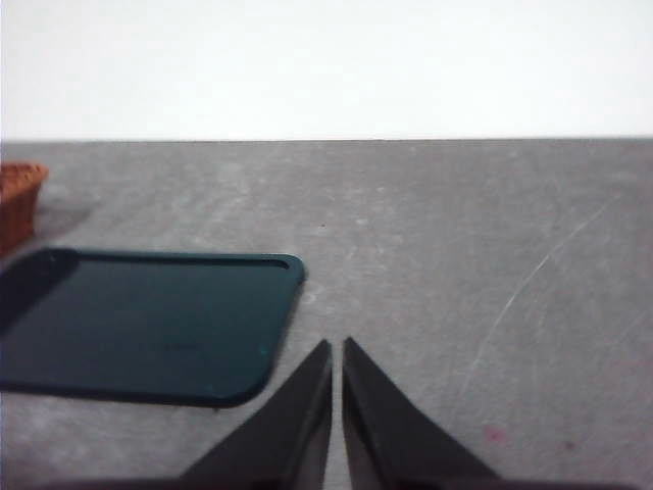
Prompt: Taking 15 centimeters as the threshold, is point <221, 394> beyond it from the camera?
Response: Yes

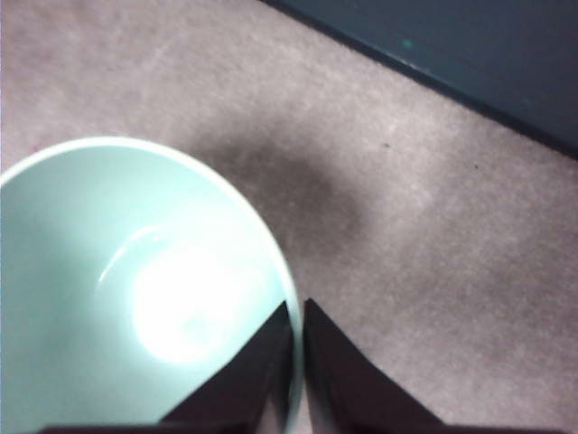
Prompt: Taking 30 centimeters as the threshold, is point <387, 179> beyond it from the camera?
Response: No

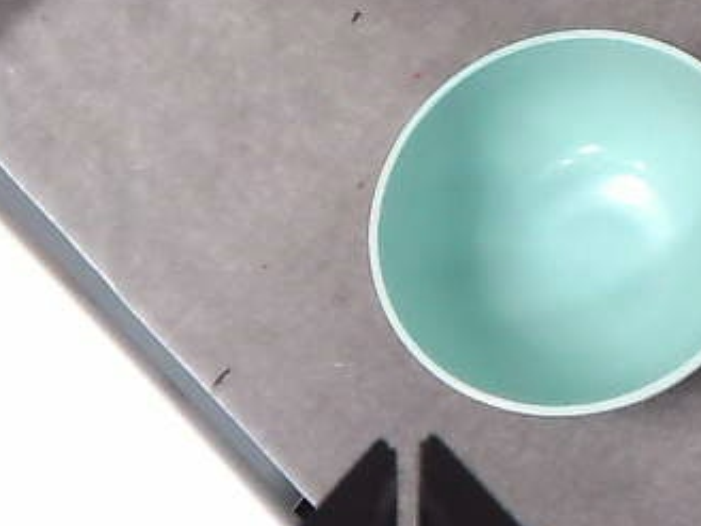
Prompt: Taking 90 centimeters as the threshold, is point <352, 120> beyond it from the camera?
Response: No

